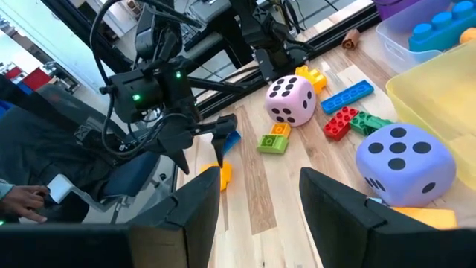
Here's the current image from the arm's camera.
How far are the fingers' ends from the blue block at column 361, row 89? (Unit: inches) My estimate: 17.1 inches.
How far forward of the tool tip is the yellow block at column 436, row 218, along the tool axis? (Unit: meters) Looks like 0.118 meters.
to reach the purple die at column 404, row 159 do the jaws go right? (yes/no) Yes
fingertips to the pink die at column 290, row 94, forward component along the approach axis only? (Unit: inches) 14.4 inches.
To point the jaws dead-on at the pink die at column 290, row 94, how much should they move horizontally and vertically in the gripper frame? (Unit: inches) It's 3.4 inches right and 1.3 inches down in the gripper's frame.
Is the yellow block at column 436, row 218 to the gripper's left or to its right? Right, that's it.
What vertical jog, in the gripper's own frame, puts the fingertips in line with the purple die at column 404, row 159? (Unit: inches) You'd move 2.6 inches down.
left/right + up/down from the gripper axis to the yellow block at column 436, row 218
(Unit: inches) Move 8.1 inches right and 4.8 inches down.
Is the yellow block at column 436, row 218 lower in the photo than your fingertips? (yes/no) Yes.
